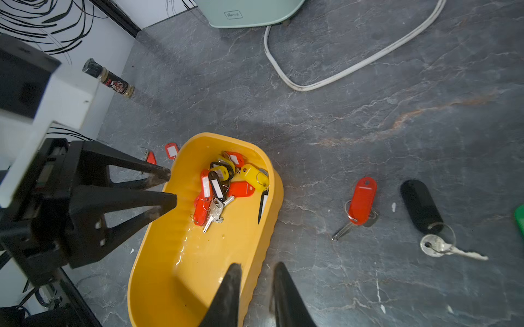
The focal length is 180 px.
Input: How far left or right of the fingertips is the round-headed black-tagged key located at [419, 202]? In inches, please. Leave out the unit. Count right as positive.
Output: +6.1
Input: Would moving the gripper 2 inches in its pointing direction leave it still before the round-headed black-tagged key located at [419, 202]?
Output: yes
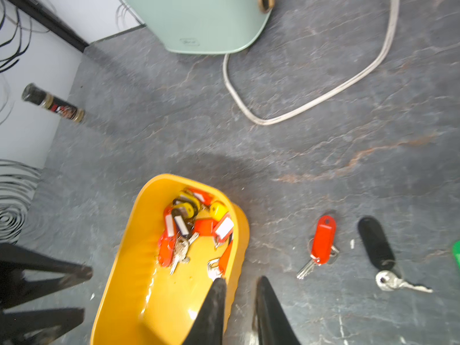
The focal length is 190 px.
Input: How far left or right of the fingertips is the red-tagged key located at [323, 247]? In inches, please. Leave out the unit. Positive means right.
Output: +3.4
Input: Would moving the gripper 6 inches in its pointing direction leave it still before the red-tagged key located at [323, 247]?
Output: no
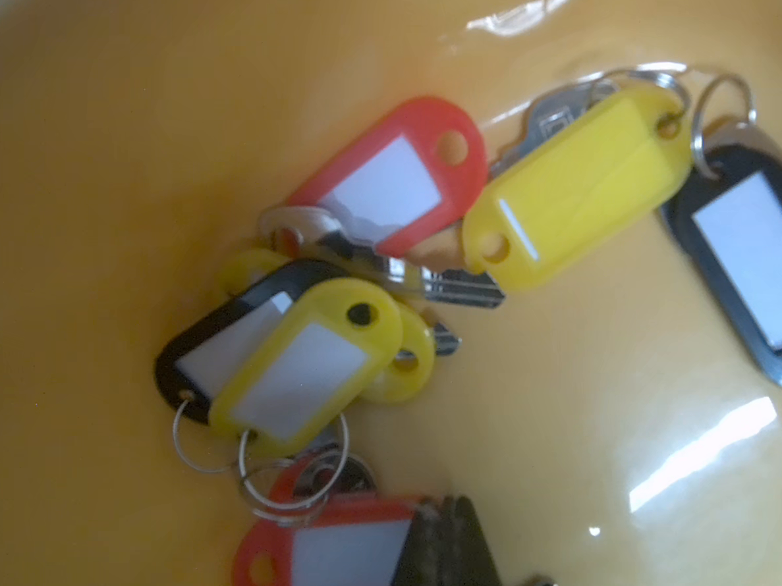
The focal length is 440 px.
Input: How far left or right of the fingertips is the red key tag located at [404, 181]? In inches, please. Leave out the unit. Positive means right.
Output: -0.3
